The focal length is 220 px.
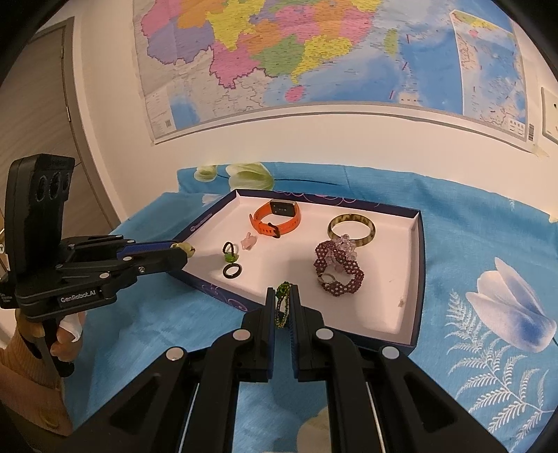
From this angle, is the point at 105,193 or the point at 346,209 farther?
the point at 105,193

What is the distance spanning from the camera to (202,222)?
1.016ft

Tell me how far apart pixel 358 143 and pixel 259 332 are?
1.077 feet

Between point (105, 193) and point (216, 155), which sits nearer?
point (216, 155)

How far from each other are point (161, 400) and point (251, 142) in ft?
1.443

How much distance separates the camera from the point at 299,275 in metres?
0.225

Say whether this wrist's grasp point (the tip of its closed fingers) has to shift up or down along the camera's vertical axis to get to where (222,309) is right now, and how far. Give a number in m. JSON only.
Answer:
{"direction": "down", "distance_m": 0.034}

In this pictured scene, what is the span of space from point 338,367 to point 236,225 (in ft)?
0.935

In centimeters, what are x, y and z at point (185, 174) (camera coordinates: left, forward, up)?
(26.3, 53.3, 18.5)

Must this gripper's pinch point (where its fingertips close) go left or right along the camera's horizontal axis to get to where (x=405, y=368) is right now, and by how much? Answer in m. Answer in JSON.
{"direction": "right", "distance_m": 0.042}

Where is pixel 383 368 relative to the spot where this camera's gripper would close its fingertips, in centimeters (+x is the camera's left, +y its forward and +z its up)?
(-3.5, -6.9, -0.9)

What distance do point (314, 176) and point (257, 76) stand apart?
220mm

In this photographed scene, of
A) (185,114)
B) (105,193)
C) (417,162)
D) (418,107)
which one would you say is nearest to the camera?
(418,107)

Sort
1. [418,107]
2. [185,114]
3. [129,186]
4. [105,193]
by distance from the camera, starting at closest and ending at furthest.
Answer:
1. [418,107]
2. [185,114]
3. [129,186]
4. [105,193]

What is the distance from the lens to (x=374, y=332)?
0.518 feet

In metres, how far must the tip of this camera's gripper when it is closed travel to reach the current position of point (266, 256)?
0.131

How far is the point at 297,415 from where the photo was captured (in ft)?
0.382

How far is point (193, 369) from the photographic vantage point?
2.58 inches

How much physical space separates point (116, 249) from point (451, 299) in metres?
0.323

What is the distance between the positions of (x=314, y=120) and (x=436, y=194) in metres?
0.235

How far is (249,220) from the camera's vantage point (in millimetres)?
304

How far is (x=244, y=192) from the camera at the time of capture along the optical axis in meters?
0.360

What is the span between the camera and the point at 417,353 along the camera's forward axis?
0.131 meters

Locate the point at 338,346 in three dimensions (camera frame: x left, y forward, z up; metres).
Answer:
(-0.021, 0.071, -0.039)

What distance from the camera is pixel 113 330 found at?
190mm

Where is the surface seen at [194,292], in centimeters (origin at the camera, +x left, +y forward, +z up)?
(10.1, 23.1, -6.0)

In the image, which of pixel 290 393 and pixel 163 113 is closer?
pixel 290 393
